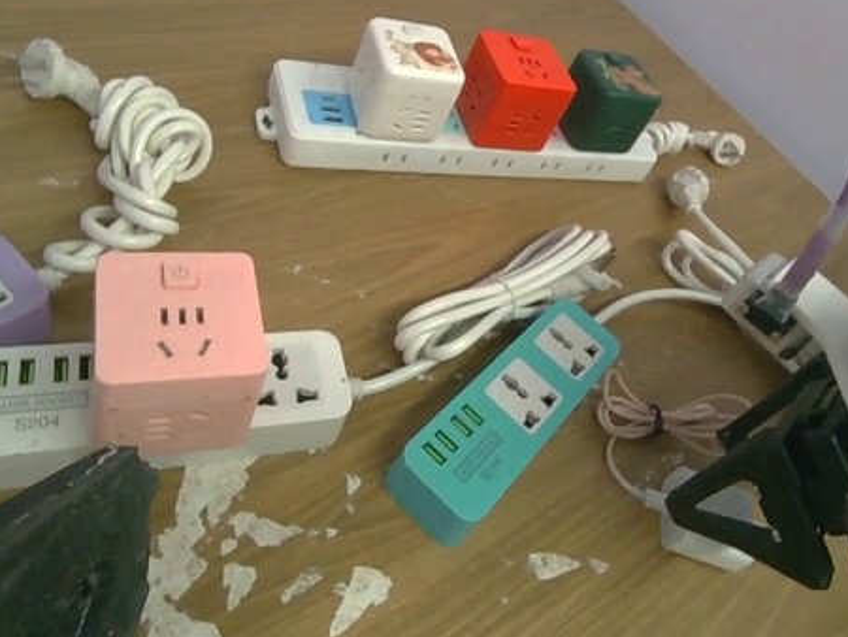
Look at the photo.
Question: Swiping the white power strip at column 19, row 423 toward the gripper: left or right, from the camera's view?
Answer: Right.

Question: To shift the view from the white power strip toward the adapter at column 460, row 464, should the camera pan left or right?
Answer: Right.

